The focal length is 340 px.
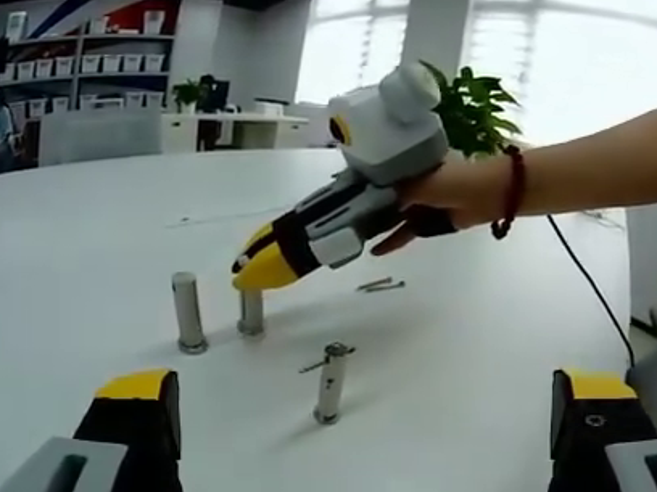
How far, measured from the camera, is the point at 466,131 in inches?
30.49

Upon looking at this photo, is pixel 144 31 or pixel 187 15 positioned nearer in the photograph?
pixel 144 31

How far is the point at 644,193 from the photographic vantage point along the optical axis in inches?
6.73

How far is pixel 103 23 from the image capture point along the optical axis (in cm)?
331.4

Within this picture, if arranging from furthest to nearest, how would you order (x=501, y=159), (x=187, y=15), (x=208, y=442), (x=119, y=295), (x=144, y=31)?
1. (x=187, y=15)
2. (x=144, y=31)
3. (x=119, y=295)
4. (x=501, y=159)
5. (x=208, y=442)

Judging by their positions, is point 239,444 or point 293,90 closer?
point 239,444

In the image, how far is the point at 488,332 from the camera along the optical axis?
0.316 metres

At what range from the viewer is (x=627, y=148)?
6.62 inches

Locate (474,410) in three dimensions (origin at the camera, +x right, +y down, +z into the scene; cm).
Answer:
(10.7, 12.7, 21.9)

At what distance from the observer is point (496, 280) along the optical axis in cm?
43.0

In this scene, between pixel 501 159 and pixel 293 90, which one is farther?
pixel 293 90

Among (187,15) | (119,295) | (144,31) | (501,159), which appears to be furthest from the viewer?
(187,15)

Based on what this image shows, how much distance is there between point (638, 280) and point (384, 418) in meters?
2.358

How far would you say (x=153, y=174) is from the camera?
73.1cm

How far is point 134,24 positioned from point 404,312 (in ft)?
18.524

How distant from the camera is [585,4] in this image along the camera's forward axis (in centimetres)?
140.4

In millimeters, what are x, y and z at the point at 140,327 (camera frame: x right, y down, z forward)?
(-167, 73, 264)

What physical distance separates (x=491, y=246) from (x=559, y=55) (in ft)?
7.194

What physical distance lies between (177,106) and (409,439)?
360.1 cm

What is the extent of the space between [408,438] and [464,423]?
4.6 centimetres

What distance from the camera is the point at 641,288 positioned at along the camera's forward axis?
4.932ft

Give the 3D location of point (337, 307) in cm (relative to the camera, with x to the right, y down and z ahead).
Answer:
(0.8, 6.2, 33.8)

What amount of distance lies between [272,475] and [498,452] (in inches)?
5.82
